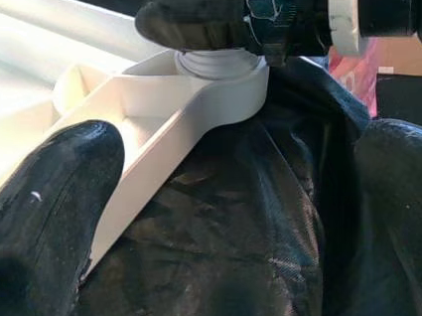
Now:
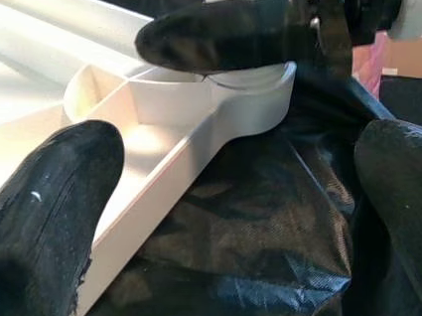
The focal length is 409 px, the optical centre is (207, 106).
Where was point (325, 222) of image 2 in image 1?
[295, 204]
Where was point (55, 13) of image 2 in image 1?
[45, 17]
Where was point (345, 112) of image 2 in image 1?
[321, 101]
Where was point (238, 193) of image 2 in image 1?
[218, 178]
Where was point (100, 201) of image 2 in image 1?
on the gripper
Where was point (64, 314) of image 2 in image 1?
on the gripper
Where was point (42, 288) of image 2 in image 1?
on the gripper
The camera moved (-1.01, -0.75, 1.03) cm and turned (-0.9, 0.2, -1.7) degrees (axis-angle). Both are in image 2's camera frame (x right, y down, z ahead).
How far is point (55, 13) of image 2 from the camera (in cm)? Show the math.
Same point in image 1: (45, 17)
Lens distortion: small
With the camera's turn undone = (45, 17) rotated by (0.9, -0.2, 1.7) degrees = (46, 5)
Parallax in x = 46 - 55 = -9 px, too small to triangulate
Depth by eye ≈ 26.8 cm
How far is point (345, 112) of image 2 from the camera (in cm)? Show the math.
Same point in image 1: (321, 101)
Lens distortion: small
With the camera's turn undone = (321, 101) rotated by (0.9, -0.2, 1.7) degrees = (320, 98)
Parallax in x = 320 - 345 = -25 px
Pixels from centre = 320 - 207 = 113 px
Depth = (focal length × move right - pixels from centre × move ahead) / parallax = (409 × (-1.01) - 113 × 1.03) / (-25) = (-413.09 - 116.39) / (-25) = -529.48 / (-25) = 21.2 cm
